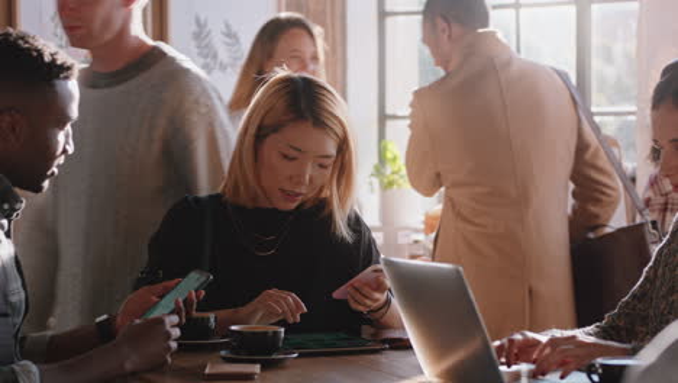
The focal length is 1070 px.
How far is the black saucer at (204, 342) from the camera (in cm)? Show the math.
Opposite edges: (180, 343), (229, 340)
Real size ≈ 9.9 cm
Apparent size = √((229 − 180)² + (343 − 340)²) = 49 px
Distance from the camera = focal length × real size / apparent size = 1070 × 9.9 / 49 = 216.2 cm
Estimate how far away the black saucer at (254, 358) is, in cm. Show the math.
Opposite edges: (220, 356), (297, 357)
Real size ≈ 13.8 cm
Apparent size = √((297 − 220)² + (357 − 356)²) = 77 px
Distance from the camera = focal length × real size / apparent size = 1070 × 13.8 / 77 = 191.8 cm
